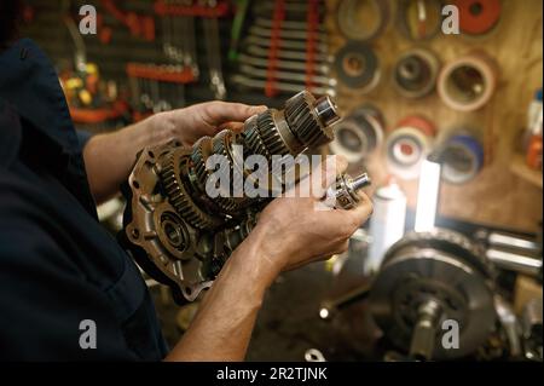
Planning a pinch grasp on the spray can at (385, 223): how wide is it?
A) 0.13 meters B) 0.07 meters
B) 0.07 meters
How long does the spray can at (385, 223) measure from end to end?
A) 0.06 meters B) 0.20 meters C) 0.35 meters D) 0.11 meters
B) 0.20 meters
Depth of the spray can at (385, 223) from the viewer?
A) 1.33 meters B) 1.97 meters C) 2.91 meters
A) 1.33 meters
